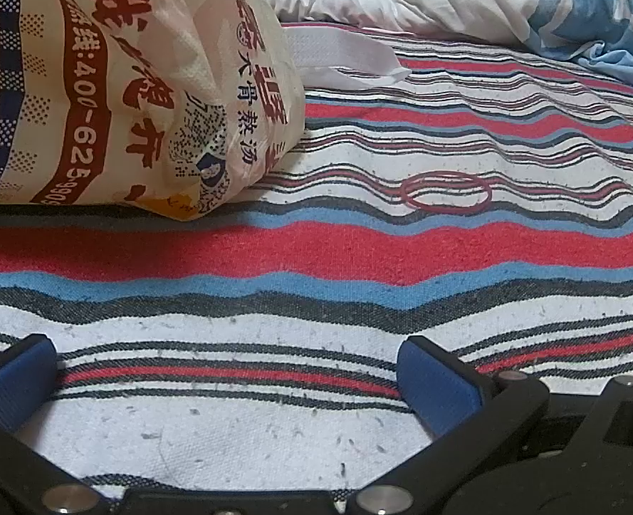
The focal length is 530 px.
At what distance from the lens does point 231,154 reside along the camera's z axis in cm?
17.9

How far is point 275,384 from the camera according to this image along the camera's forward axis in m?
0.135

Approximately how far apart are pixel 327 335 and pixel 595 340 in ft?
0.288

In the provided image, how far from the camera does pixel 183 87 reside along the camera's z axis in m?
0.151

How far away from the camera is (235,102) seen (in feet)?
0.576

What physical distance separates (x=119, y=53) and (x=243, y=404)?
99 mm

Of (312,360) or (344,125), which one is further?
(344,125)

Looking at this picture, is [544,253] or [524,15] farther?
[524,15]

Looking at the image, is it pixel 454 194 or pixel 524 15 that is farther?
pixel 524 15

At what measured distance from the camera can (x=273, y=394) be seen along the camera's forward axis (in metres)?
0.132

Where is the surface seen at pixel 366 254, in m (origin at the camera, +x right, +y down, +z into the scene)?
(0.018, -0.001, 0.187)

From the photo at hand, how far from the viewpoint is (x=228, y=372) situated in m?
0.136

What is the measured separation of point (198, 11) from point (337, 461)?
13.2cm

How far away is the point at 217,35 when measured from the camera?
159 mm

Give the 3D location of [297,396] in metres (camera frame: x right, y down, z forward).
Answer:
(-0.004, 0.035, 0.132)

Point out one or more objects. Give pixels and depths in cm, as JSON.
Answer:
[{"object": "bag", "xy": [84, 47], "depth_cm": 12.5}]

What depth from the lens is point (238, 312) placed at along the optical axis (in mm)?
156

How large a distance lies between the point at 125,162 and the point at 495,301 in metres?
0.130
